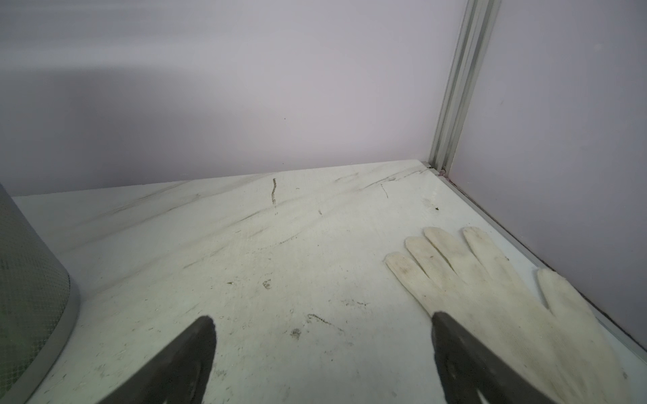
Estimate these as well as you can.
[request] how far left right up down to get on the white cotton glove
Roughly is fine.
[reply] right 181 mm / down 88 mm
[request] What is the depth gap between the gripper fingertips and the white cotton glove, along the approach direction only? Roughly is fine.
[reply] approx. 43 mm
